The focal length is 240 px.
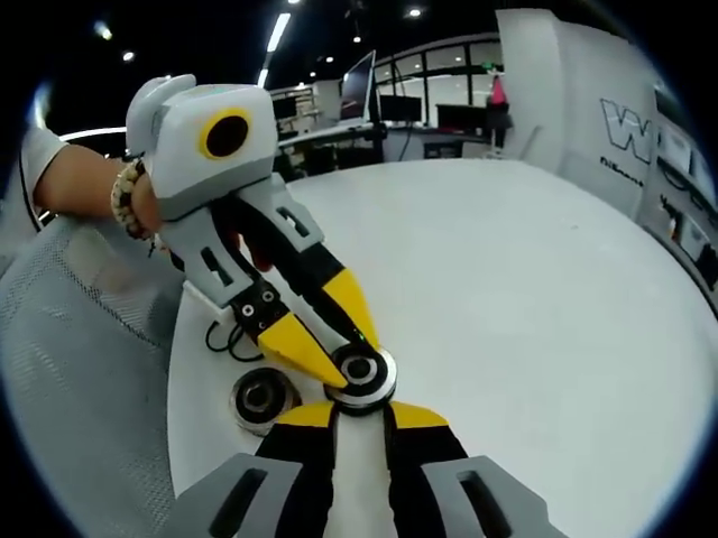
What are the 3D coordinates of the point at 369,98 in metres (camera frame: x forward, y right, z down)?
(0.485, 0.020, -0.498)

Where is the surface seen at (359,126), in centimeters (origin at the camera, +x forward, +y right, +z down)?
(53.7, -0.7, -43.1)

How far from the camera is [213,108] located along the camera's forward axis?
6.7 cm

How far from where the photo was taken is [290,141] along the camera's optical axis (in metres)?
0.524

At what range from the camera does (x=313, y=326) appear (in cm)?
17.5

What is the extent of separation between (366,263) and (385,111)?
8.601 ft

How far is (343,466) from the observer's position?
98 mm

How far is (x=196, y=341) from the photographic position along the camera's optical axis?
0.544 ft

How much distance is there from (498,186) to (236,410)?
0.588 meters

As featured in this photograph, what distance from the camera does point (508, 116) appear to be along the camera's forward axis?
1499 mm

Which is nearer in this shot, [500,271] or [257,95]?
[257,95]

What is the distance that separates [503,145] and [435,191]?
2.249m

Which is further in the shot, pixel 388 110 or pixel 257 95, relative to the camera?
pixel 388 110

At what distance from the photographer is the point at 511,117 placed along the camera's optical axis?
4.907 feet

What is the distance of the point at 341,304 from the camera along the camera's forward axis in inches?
4.83

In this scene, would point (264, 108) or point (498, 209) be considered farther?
point (498, 209)

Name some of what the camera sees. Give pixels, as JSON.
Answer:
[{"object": "ceiling", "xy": [327, 27]}, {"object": "monitor", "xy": [359, 76]}]

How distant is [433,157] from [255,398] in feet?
7.419
